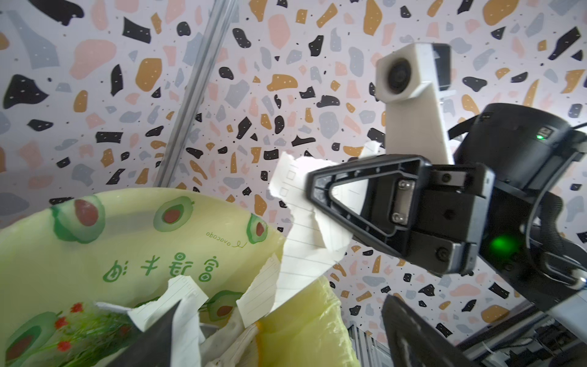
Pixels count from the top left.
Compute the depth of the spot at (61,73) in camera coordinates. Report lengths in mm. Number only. 284
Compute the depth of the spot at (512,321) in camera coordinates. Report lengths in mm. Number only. 539
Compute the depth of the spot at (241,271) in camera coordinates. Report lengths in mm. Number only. 281
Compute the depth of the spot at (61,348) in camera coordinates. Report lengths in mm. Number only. 175
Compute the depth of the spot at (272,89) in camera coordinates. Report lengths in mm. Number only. 491
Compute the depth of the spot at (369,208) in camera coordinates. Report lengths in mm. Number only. 142
